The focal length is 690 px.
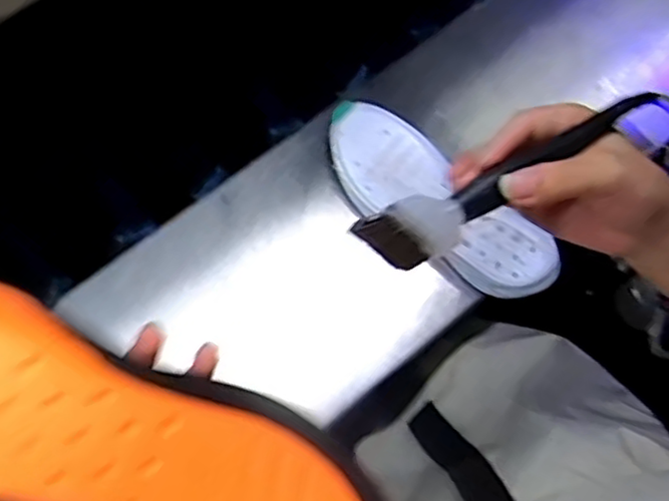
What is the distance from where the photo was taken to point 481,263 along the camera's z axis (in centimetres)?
60.1

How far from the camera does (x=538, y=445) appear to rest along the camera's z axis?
0.46 m

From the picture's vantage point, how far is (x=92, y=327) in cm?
60.4

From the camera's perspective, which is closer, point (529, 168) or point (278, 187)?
point (529, 168)

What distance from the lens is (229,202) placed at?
644 millimetres

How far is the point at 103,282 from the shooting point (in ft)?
2.02

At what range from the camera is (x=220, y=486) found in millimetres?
349

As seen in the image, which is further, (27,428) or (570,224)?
(570,224)

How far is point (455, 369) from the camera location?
666 millimetres

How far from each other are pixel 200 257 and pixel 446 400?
265 mm

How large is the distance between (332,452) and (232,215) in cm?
31.6

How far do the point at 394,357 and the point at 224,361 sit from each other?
15.1cm

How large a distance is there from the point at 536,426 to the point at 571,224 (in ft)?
0.57

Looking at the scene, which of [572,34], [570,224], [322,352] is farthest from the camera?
[572,34]

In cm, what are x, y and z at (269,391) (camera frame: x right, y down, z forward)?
(-5.8, 12.4, 60.6)

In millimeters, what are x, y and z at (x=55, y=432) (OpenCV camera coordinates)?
(-131, 85, 321)

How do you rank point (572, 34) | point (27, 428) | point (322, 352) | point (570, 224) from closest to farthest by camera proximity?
point (27, 428) → point (570, 224) → point (322, 352) → point (572, 34)

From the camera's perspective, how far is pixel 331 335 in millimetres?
623

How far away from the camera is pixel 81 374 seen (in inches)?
12.90

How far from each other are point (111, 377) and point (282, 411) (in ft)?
0.30

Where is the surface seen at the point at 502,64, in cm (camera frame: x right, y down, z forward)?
(17.0, -18.9, 70.0)

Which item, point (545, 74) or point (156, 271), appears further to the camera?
point (545, 74)

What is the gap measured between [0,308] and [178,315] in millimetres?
305
